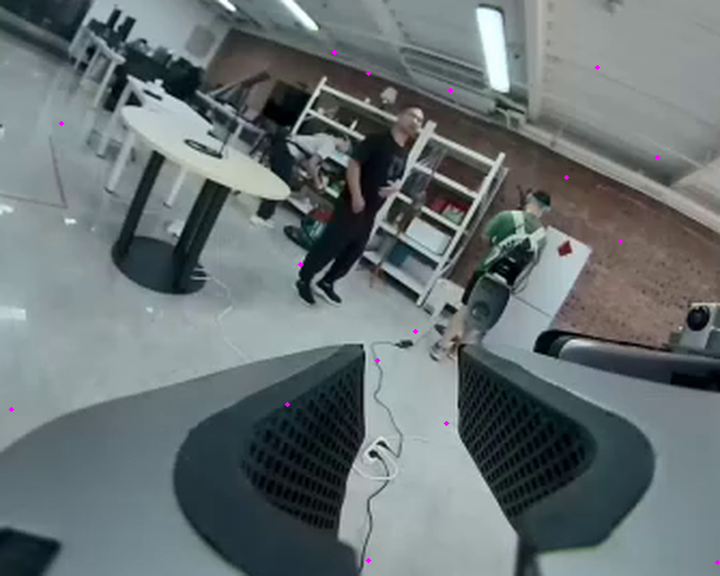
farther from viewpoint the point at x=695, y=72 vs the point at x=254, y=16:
The point at x=254, y=16.
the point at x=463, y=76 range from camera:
3.12 m.
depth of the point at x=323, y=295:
2.75 m.
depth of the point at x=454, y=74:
3.17 m.
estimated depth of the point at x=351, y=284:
3.32 m.
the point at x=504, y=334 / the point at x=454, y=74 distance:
3.09 m.
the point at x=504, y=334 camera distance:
3.33 m.
